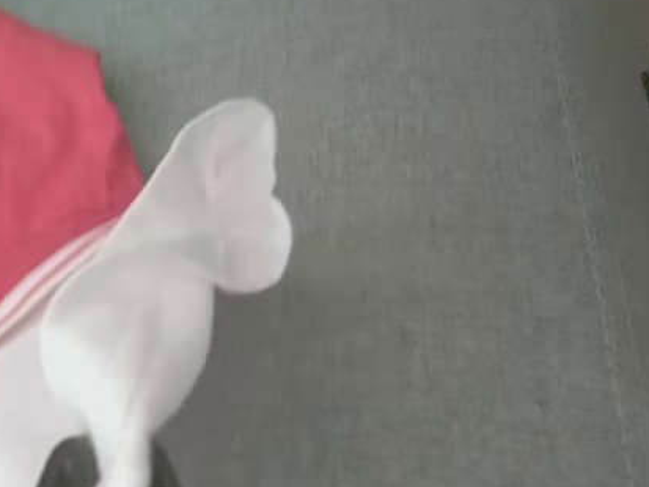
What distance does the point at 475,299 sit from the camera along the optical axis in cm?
19.4

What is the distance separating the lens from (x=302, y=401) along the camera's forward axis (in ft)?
0.592

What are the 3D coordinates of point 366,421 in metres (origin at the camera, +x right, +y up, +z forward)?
(0.010, -0.039, 0.176)

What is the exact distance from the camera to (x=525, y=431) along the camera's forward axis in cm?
17.3

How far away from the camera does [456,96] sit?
0.764 ft

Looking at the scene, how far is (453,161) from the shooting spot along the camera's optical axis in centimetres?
21.9

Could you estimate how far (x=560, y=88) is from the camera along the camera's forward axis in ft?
0.761

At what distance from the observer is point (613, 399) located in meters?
0.177

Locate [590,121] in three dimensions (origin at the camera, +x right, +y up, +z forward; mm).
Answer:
(63, 29, 225)

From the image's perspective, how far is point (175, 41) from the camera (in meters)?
0.263

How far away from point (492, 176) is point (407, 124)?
2.8 cm

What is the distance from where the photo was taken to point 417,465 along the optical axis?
6.66 inches

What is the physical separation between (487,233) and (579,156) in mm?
31

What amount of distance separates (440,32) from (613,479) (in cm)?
13.6

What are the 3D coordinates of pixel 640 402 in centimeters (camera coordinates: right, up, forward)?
(6.3, -3.4, 17.6)
